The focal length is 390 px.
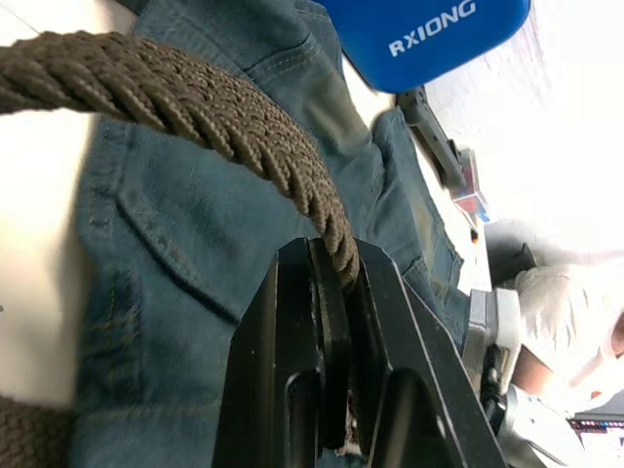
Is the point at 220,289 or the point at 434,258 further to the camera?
the point at 434,258

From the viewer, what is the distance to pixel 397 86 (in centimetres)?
47.1

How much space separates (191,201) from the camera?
0.651 ft

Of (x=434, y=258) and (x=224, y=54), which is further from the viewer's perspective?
(x=434, y=258)

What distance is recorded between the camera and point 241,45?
24.7 cm

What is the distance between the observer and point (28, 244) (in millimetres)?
142

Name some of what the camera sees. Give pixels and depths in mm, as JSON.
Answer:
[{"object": "woven strap", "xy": [195, 102], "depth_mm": 61}]

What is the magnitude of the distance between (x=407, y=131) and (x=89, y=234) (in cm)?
43.8

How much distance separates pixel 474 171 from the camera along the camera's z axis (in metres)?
0.633

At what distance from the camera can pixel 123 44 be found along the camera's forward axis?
6.1 cm

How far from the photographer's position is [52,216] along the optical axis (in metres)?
0.150

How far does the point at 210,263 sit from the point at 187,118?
0.149 metres

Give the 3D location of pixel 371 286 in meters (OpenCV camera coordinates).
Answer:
(0.011, 0.010, 0.068)

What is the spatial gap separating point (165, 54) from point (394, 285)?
0.056 meters

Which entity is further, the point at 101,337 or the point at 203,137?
the point at 101,337

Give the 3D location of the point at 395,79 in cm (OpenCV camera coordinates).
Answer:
(10.2, -18.4, 46.2)

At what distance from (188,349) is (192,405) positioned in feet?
0.080

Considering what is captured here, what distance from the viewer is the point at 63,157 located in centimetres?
15.7
